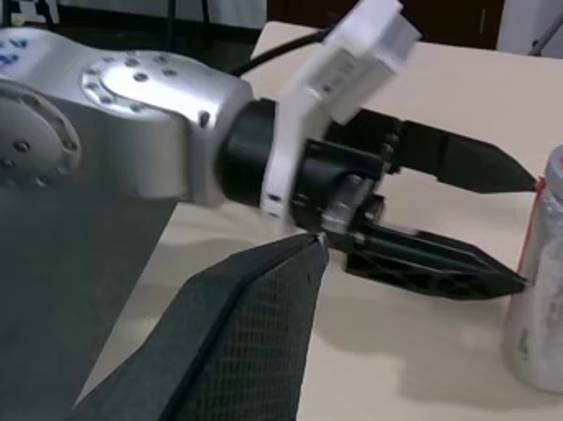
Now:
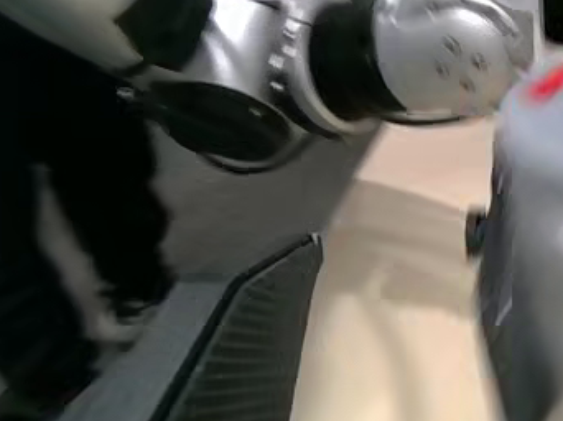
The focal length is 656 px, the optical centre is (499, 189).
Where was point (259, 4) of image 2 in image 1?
moved
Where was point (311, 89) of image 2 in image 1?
moved
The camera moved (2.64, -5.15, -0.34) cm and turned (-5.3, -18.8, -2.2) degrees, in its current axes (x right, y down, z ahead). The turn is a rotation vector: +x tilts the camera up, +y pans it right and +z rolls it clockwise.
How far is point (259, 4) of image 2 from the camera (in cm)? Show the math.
Match in image 1: it moved, so can't triangulate
Depth ≈ 29.8 cm
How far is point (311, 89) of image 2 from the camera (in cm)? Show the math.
Match in image 1: it moved, so can't triangulate
Depth ≈ 30.0 cm
